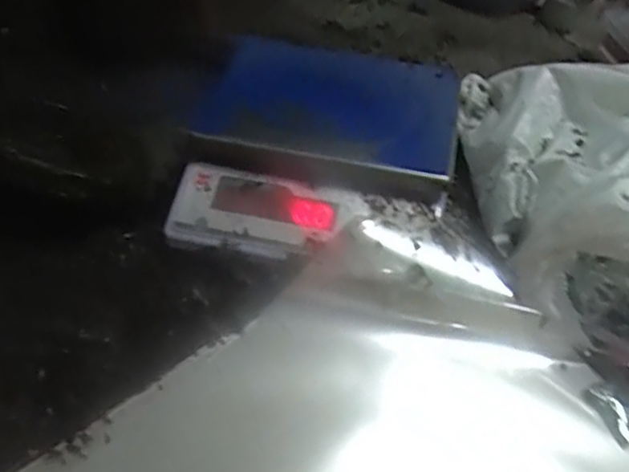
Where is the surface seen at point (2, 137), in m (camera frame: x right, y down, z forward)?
(-0.303, -0.096, 0.606)

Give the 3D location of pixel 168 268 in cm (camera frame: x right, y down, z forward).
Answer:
(-14.9, 3.3, 63.7)

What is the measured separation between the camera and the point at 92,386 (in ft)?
1.827

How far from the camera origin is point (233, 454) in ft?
1.746

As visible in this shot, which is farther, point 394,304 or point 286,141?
point 286,141

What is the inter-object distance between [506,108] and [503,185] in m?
0.110

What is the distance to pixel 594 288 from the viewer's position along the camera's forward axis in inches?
23.27

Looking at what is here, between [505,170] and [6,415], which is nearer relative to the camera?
[6,415]

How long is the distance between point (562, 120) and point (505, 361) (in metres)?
0.294

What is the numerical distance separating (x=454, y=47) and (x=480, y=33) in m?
0.054

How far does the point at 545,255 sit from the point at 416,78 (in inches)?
10.79

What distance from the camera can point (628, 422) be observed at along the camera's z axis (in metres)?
0.542

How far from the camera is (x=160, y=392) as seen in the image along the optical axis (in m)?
0.556

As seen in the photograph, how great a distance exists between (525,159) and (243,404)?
400 mm

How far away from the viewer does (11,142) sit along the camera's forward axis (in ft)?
2.003

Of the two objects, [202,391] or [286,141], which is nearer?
[202,391]

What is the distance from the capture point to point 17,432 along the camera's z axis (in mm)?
525

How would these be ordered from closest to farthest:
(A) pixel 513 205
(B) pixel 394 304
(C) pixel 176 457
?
(C) pixel 176 457 < (B) pixel 394 304 < (A) pixel 513 205

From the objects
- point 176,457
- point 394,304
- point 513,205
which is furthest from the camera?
point 513,205

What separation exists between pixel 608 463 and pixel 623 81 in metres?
0.407

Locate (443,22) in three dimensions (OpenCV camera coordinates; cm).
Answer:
(21.2, -35.1, 102.7)

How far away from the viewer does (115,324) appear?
0.604 m

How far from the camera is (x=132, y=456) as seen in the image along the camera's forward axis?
520mm
